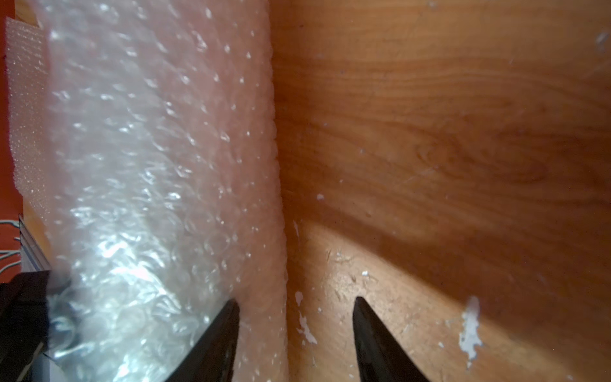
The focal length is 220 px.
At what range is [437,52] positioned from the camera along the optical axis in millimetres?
100

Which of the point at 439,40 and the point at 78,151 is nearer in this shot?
the point at 78,151

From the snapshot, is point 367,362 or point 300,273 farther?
point 300,273

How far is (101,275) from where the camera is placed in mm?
87

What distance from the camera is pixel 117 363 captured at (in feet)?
0.300

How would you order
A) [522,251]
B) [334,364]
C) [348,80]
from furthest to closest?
[334,364] → [348,80] → [522,251]

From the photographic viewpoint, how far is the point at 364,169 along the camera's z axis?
0.392 feet

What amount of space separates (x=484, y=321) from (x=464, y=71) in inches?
4.10

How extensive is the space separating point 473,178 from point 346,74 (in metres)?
0.078

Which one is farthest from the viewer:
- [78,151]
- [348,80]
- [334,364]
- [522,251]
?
[334,364]

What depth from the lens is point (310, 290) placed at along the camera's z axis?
0.143 meters

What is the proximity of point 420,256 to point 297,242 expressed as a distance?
0.232 ft

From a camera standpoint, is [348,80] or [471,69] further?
[348,80]

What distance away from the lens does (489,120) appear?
0.095m

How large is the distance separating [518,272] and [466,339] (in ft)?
0.123

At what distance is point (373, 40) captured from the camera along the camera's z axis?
111 mm

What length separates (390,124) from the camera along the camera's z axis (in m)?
0.112

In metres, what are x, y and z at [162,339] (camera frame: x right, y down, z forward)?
(-0.060, 0.059, 0.091)

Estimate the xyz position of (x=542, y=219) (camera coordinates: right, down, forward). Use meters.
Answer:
(0.094, 0.010, 0.091)

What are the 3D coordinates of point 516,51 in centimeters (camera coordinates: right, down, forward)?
(8.4, -5.2, 8.9)

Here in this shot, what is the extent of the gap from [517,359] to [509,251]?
0.044 meters

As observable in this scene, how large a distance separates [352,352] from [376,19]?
0.172m

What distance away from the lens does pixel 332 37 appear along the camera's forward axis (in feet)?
0.393
